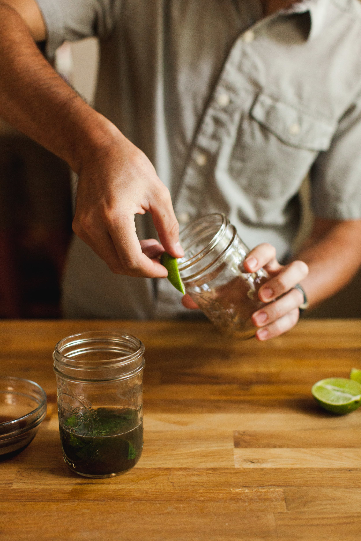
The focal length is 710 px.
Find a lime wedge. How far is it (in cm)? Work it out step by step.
Location: (172, 271)
Opposite edges: (164, 252), (183, 294)
Size in pixels = sqrt((183 - 164)^2 + (294 - 252)^2) = 46 px
True size: about 4.6 cm
Depth = focal length * true size / size in pixels = 710 * 4.6 / 46 = 71.0 cm
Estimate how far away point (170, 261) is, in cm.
70.1
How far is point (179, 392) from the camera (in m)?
0.808
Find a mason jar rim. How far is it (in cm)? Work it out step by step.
Location: (98, 365)
Opposite edges: (53, 359), (142, 355)
Size in pixels = sqrt((142 - 53)^2 + (359 - 355)^2) = 89 px
True size: about 8.3 cm
Depth = focal length * true size / size in pixels = 710 * 8.3 / 89 = 66.2 cm
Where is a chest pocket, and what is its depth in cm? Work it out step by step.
Location: (277, 147)
Opposite edges: (242, 187), (307, 112)
Size in pixels = sqrt((307 - 242)^2 + (187 - 112)^2) = 99 px
True size: about 14.1 cm
Depth = focal length * true size / size in pixels = 710 * 14.1 / 99 = 101.1 cm
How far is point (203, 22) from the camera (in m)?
0.963
